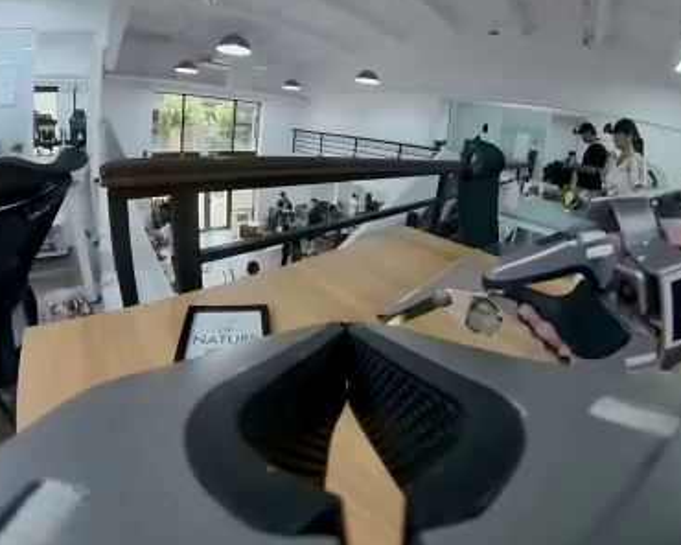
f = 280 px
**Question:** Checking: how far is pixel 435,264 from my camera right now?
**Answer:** approx. 831 mm

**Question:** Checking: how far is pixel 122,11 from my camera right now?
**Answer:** approx. 1568 mm

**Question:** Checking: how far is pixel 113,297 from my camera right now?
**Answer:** approx. 1469 mm

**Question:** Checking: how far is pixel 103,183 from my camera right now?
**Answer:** approx. 429 mm

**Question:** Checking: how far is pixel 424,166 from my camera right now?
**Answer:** approx. 1242 mm

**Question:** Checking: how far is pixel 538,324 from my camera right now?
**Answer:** approx. 195 mm

